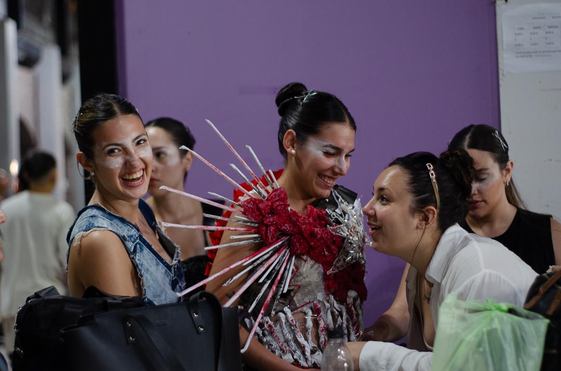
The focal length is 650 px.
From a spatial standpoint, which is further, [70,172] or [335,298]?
[70,172]

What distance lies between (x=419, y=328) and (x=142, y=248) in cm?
103

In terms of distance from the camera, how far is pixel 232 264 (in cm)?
222

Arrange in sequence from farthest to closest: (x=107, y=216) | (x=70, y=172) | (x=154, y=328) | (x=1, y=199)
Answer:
(x=70, y=172) → (x=1, y=199) → (x=107, y=216) → (x=154, y=328)

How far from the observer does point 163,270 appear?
7.35ft

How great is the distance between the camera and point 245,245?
229cm

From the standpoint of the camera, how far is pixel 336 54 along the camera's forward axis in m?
3.20

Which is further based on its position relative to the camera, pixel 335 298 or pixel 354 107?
pixel 354 107

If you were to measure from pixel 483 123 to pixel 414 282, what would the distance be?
116 centimetres

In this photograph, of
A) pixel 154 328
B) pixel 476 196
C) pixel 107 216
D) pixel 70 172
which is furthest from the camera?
pixel 70 172

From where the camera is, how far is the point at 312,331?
7.66ft

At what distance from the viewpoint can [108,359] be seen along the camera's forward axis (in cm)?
170

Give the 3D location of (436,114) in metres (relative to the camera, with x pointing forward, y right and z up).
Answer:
(3.19, 0.77, 0.35)

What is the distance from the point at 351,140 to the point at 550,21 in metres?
1.40

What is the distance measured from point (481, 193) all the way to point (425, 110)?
23.7 inches

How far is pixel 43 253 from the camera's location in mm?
5051

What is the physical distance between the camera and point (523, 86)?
3139 mm

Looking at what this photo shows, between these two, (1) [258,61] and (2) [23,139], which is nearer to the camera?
(1) [258,61]

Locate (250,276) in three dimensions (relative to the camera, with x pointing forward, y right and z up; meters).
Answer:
(2.30, -0.11, -0.32)

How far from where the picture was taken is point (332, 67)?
10.5 feet

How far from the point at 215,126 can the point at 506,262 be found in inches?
67.7

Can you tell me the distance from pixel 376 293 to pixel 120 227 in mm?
1505

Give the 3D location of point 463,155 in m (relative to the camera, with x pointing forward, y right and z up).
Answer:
(2.22, 0.63, 0.10)
